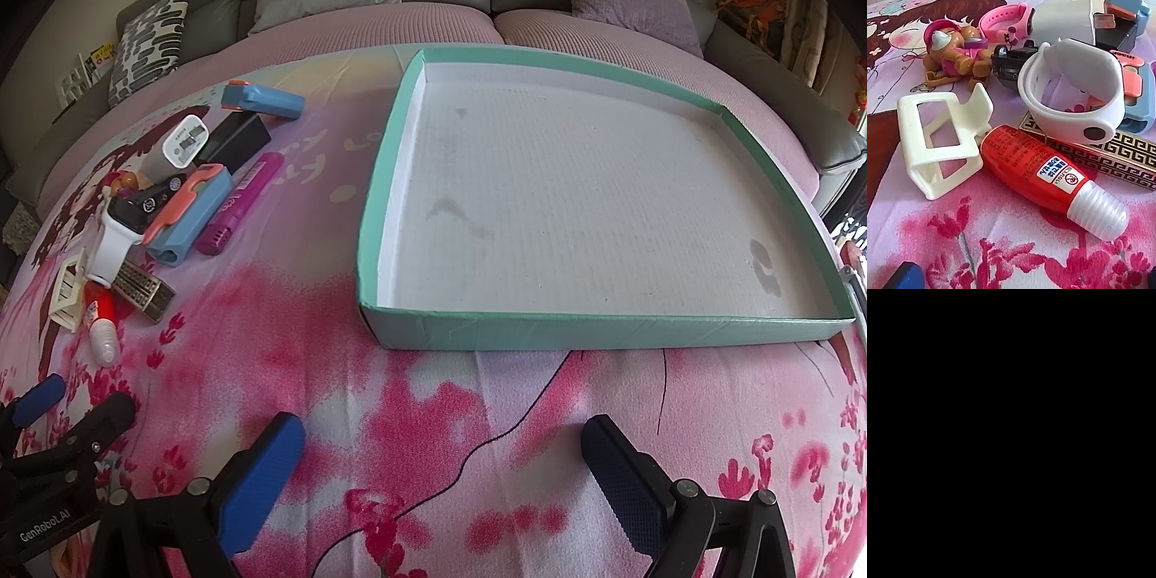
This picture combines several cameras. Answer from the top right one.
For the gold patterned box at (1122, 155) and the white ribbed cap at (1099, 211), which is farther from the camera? gold patterned box
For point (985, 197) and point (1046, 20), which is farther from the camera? point (1046, 20)
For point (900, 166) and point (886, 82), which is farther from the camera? point (886, 82)
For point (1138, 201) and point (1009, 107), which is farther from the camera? point (1009, 107)
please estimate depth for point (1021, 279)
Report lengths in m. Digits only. 0.095
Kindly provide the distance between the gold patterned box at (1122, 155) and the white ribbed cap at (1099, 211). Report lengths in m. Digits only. 0.035
